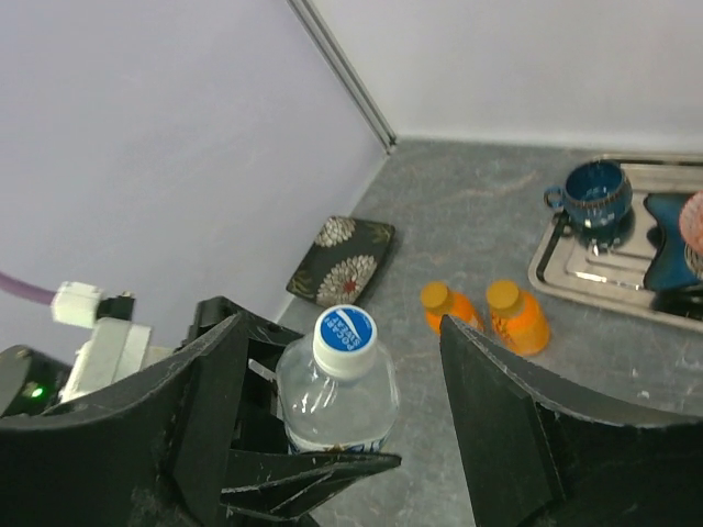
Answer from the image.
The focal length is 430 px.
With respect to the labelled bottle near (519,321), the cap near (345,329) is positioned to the left in the frame.
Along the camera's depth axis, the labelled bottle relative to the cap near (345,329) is farther.
